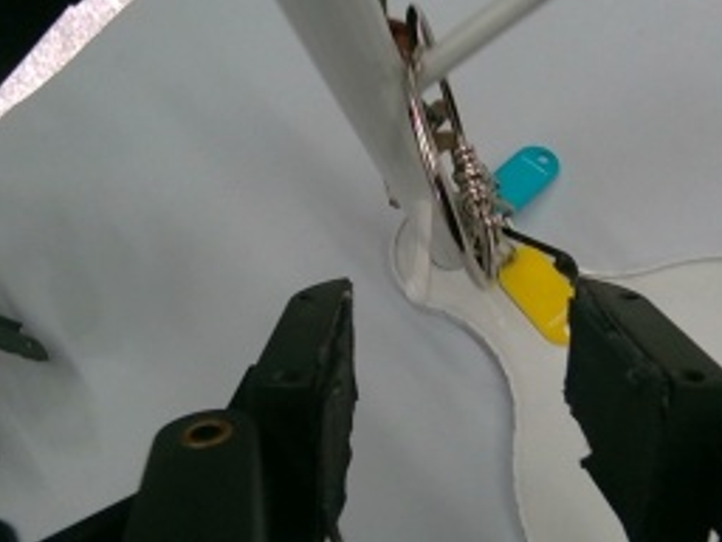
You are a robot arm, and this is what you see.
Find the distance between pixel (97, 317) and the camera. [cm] 34.5 centimeters
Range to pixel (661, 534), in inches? 2.9 inches
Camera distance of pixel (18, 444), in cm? 33.7 centimeters
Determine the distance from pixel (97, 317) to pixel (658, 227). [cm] 29.1 centimeters
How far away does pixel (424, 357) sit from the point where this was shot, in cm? 28.0 centimeters
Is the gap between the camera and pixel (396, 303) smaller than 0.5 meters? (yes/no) yes
